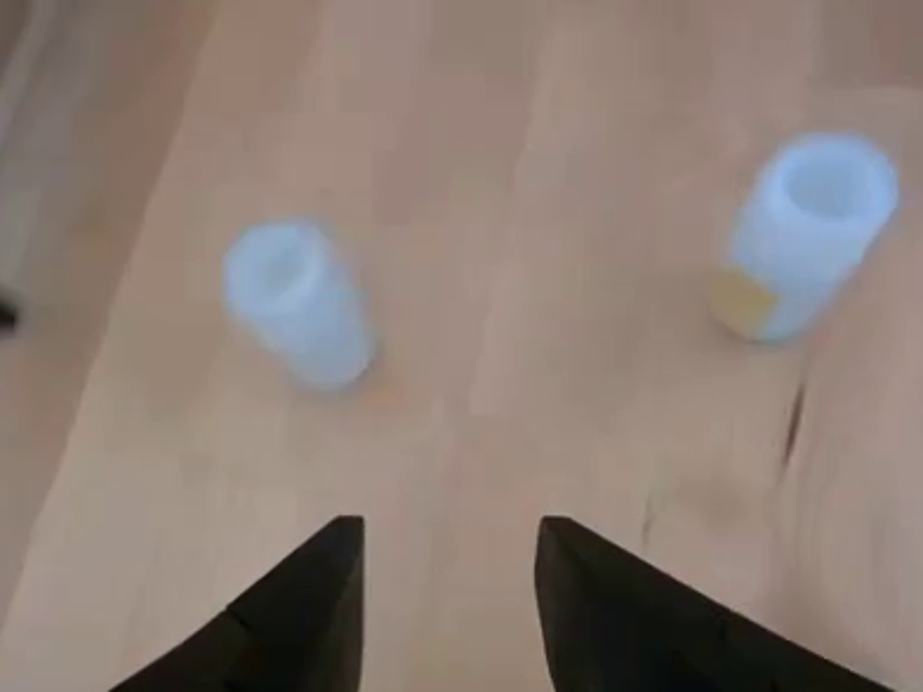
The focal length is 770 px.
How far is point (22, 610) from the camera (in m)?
0.26
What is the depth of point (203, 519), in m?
0.26
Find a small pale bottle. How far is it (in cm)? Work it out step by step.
Location: (825, 198)
Edges: (738, 330), (860, 140)
Size in the image = √((860 - 738)² + (330 - 140)²) = 226 px
Actual size ≈ 6.0 cm
Depth = focal length · actual size / size in the image = 770 · 6.0 / 226 = 20.4 cm
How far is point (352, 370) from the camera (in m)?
0.25
